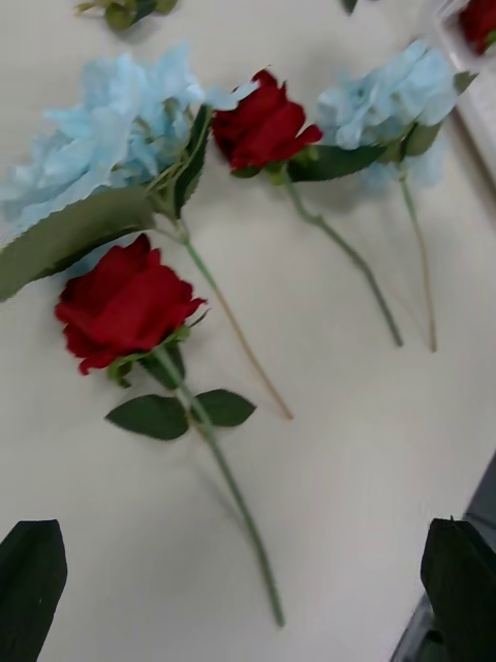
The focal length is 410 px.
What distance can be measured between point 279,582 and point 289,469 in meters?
0.088

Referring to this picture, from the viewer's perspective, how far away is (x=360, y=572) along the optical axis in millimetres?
367

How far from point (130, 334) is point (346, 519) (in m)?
0.268

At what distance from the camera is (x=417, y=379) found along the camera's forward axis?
0.450m

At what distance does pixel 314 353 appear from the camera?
1.242ft

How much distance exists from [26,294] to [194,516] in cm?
19.5

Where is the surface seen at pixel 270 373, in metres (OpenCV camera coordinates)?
(0.021, 0.037, 0.350)

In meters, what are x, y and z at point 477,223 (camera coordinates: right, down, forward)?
(0.330, -0.153, 0.572)

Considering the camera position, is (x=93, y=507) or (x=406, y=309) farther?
(x=406, y=309)

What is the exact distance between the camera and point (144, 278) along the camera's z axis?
0.224m

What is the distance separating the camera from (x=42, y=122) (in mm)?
284

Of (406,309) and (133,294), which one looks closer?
(133,294)

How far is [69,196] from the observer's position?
0.713 feet

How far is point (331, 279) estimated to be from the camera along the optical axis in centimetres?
40.5

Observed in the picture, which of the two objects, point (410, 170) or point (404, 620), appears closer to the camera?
point (404, 620)

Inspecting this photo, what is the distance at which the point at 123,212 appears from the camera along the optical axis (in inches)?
8.84

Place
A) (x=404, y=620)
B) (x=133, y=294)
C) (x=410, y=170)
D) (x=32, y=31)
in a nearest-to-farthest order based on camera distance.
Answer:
(x=133, y=294)
(x=32, y=31)
(x=404, y=620)
(x=410, y=170)

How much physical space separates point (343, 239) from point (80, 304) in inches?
11.34

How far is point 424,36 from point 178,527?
0.665 metres

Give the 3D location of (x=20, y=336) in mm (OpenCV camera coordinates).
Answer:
(-144, 3, 257)

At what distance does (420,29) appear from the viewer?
0.548 m

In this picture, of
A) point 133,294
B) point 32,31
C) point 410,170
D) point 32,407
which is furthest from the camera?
point 410,170

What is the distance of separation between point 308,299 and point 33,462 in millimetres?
260
